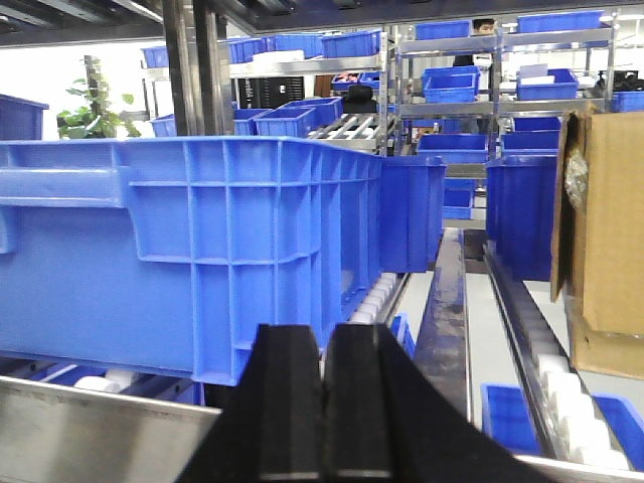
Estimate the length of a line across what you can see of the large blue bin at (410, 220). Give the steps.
Real size ≈ 17.1 cm
Edges: (407, 271), (414, 156)
Size in pixels = √((414 − 407)² + (271 − 156)²) = 115 px
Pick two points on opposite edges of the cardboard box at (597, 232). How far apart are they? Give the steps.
Real size ≈ 19.8 cm
Edges: (597, 114), (597, 370)
Size in pixels = 370 − 114 = 256 px
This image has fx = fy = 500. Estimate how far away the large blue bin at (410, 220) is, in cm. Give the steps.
Depth = focal length × real size ÷ size in pixels = 500 × 17.1 ÷ 115 = 74.3 cm
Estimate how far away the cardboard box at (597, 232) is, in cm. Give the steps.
Depth = focal length × real size ÷ size in pixels = 500 × 19.8 ÷ 256 = 38.7 cm
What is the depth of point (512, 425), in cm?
116.1
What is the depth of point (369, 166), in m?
0.593
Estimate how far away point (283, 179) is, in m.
0.329
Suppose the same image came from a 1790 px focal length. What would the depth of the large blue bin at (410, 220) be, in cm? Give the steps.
Depth = focal length × real size ÷ size in pixels = 1790 × 17.1 ÷ 115 = 266.2 cm
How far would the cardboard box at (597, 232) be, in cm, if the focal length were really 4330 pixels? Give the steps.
Depth = focal length × real size ÷ size in pixels = 4330 × 19.8 ÷ 256 = 334.9 cm
